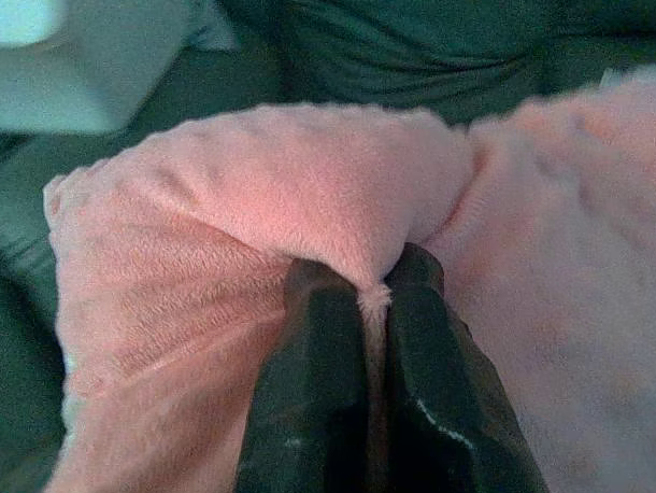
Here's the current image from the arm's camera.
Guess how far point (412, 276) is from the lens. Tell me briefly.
The estimated depth of point (412, 276) from the camera is 8.0 centimetres.
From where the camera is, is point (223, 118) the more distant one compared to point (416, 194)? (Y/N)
Y
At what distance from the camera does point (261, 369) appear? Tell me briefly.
Point (261, 369) appears at a camera distance of 6.8 centimetres.
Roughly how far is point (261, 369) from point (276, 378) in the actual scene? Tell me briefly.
A string stretched from point (261, 369) to point (276, 378) would measure 0.6 centimetres.
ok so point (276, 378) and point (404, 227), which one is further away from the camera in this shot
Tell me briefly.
Of point (276, 378) and point (404, 227), the one with the larger depth is point (404, 227).
